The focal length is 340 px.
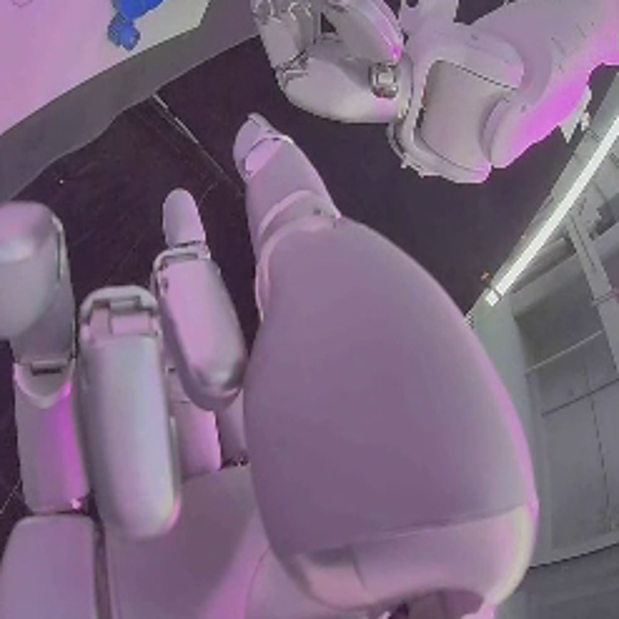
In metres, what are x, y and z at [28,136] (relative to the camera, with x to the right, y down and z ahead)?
(-0.214, -0.102, 0.186)

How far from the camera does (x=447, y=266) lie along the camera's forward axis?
1142 millimetres

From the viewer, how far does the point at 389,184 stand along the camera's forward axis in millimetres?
1052

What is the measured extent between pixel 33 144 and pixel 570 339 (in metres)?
3.15

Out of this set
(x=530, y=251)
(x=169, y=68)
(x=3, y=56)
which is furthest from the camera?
(x=530, y=251)

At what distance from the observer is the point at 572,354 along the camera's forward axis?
7.447 feet

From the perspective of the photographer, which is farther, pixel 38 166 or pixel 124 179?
pixel 124 179

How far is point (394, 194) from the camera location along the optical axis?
1061mm

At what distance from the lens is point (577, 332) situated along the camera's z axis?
224.0cm

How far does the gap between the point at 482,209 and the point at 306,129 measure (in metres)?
0.64

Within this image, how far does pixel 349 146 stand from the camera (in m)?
1.01

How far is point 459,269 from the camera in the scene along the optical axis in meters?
1.14

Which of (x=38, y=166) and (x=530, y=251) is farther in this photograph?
(x=530, y=251)

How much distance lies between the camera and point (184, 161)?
0.96 meters

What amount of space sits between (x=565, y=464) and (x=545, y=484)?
206 mm

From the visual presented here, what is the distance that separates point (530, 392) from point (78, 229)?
305.3cm

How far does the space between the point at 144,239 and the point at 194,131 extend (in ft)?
1.23

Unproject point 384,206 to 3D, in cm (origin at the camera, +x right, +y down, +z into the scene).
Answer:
(25.1, -26.8, 107.7)

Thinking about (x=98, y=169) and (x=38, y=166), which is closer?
(x=38, y=166)

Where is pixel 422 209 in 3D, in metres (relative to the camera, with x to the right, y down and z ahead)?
(0.381, -0.262, 1.077)

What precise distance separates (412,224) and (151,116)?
89.0 cm

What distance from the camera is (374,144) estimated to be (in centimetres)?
100.9

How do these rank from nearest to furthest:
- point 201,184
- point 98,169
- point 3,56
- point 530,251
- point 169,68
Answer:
point 3,56 < point 169,68 < point 98,169 < point 201,184 < point 530,251
